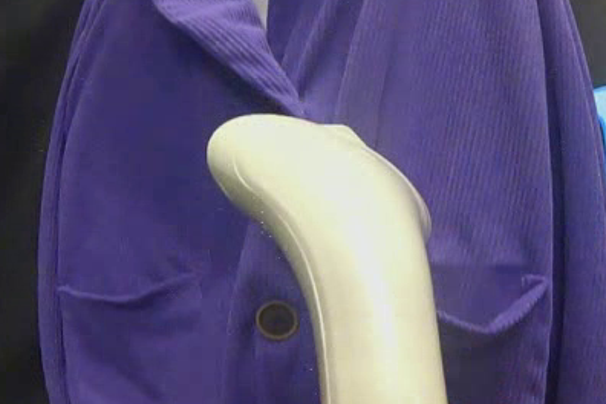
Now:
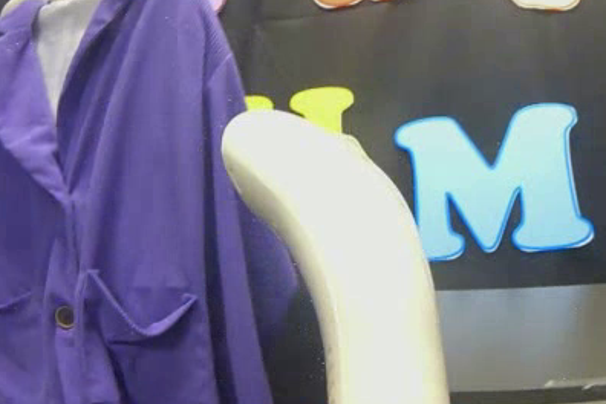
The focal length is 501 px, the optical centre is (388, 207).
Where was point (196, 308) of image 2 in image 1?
[543, 300]
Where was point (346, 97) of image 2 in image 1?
hidden
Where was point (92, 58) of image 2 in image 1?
out of view
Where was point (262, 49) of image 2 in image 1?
hidden
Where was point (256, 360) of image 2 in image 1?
[601, 375]
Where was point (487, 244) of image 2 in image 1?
out of view
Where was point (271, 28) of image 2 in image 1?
out of view
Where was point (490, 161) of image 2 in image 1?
out of view
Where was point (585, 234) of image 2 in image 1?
out of view
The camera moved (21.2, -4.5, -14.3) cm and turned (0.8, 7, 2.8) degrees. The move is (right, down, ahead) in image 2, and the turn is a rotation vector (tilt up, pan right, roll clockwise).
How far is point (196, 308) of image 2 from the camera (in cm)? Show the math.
Same point in image 1: (543, 300)
Lens distortion: too large to triangulate
Depth by eye ≈ 39.4 cm
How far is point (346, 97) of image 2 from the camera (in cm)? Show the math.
Same point in image 1: hidden, so can't triangulate
Depth by eye ≈ 97.9 cm
